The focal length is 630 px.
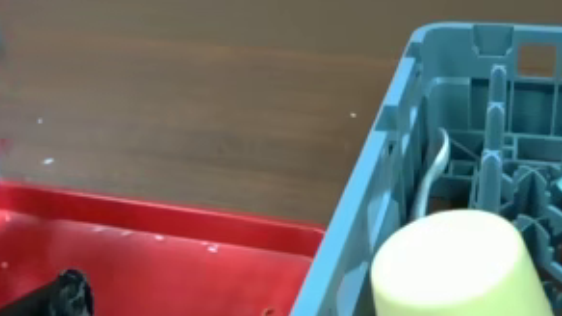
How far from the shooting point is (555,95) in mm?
422

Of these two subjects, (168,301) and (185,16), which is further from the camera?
(185,16)

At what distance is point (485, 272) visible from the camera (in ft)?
0.682

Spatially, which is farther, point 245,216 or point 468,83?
point 468,83

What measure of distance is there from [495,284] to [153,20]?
0.616m

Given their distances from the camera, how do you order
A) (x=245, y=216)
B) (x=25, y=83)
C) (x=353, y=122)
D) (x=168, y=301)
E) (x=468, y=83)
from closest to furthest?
(x=168, y=301)
(x=245, y=216)
(x=468, y=83)
(x=353, y=122)
(x=25, y=83)

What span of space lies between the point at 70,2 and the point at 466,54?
0.528 meters

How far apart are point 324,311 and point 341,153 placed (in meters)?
0.277

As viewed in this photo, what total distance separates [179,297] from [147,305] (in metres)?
0.018

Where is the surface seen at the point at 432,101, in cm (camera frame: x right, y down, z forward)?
(10.8, -4.0, 43.6)

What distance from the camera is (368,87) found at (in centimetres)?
58.8

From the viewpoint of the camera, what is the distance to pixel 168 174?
0.496 meters

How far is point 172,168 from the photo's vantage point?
504 millimetres

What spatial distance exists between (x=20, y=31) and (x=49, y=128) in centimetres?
28.7

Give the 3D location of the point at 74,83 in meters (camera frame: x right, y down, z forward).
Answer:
(-0.204, -0.076, 0.663)

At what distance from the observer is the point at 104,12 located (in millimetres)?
765

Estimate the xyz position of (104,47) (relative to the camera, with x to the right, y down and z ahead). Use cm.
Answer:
(-19.7, -12.8, 74.1)

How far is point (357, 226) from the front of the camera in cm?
26.5

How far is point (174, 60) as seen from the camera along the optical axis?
689 millimetres

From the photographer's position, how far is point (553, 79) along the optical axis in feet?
1.370

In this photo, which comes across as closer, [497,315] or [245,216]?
[497,315]

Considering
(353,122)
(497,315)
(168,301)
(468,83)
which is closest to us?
(497,315)

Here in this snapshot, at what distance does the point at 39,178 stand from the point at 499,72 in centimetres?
35.3
